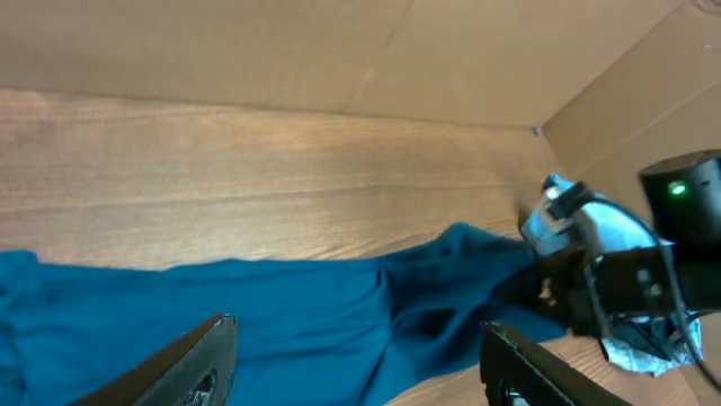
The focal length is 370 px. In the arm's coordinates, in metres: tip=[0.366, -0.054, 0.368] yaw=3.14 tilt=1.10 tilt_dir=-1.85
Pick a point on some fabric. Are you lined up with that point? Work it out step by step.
Fabric: pixel (358, 326)
Where the gripper would land if it went straight down: below the image
Error right in the image ≈ 0.186 m
Error up in the image ≈ 0.102 m
Image right, in the arm's axes = (cos(yaw), sin(yaw)) = (cos(3.14), sin(3.14)) = (-1.000, 0.002)
Image up, in the arm's axes = (-sin(yaw), cos(yaw)) = (-0.002, -1.000)
Move = error right × image right + error up × image up = 0.186 × (-1.000, 0.002) + 0.102 × (-0.002, -1.000) = (-0.186, -0.102) m
New position = tip + move = (0.366, -0.054) + (-0.186, -0.102) = (0.180, -0.156) m
Distance to move = √((-0.186)² + (-0.102)²) = 0.212 m
Lined up (within 0.02 m)? 0.212 ≥ 0.02, so no
